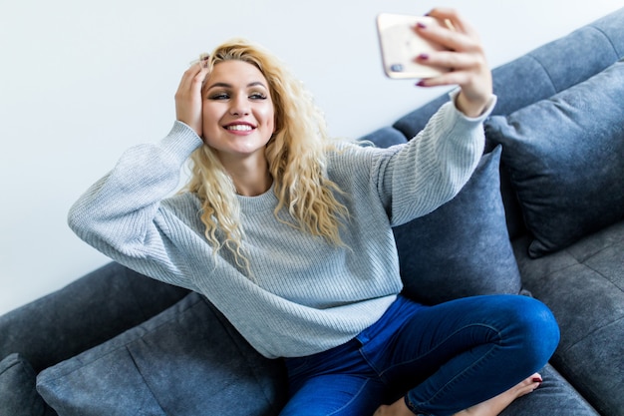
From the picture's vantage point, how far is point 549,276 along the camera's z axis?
1.35 m

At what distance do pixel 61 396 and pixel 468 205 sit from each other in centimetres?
113

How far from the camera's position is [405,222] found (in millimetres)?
1169

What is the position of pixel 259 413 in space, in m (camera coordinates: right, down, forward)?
(-0.14, 0.53, 1.18)

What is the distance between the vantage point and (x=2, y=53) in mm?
1204

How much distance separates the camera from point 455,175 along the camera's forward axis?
0.90 metres

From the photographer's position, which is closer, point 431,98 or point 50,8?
point 50,8

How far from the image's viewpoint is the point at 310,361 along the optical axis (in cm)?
120

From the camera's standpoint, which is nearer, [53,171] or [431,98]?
[53,171]

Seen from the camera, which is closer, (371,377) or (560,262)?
(371,377)

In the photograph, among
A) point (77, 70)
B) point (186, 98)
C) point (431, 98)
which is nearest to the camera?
point (186, 98)

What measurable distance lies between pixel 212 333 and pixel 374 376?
44 centimetres

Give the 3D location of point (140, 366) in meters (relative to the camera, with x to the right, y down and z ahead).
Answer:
(-0.43, 0.40, 1.13)

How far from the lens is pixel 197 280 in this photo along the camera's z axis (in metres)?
1.14

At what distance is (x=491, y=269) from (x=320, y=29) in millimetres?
901

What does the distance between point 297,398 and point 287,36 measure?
1054 mm

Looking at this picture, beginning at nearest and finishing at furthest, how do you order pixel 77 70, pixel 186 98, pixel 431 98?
pixel 186 98 → pixel 77 70 → pixel 431 98

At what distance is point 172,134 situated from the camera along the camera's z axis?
1.04 meters

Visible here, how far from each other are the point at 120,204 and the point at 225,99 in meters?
0.35

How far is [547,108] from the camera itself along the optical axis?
139 cm

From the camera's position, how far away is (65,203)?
136cm

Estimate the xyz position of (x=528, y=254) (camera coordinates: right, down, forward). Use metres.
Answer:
(0.70, 0.15, 1.46)

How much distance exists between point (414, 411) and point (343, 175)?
59cm
